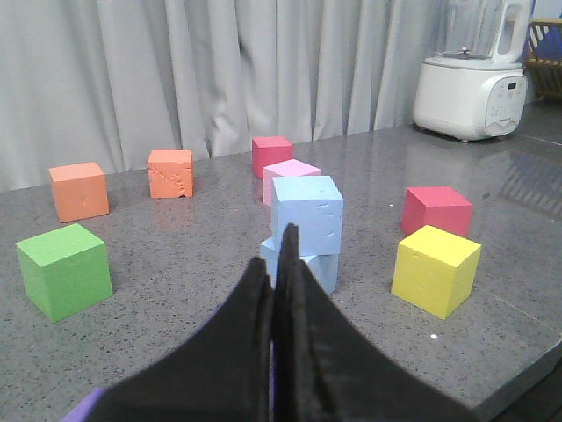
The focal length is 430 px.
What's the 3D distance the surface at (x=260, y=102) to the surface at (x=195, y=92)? 148mm
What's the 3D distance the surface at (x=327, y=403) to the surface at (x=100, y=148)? 758mm
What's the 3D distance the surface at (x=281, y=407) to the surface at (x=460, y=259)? 365mm
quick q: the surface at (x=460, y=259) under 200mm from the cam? No
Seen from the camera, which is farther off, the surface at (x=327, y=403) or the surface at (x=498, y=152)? The surface at (x=498, y=152)
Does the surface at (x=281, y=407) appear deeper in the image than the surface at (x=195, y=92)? No
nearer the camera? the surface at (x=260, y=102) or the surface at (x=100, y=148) The surface at (x=100, y=148)
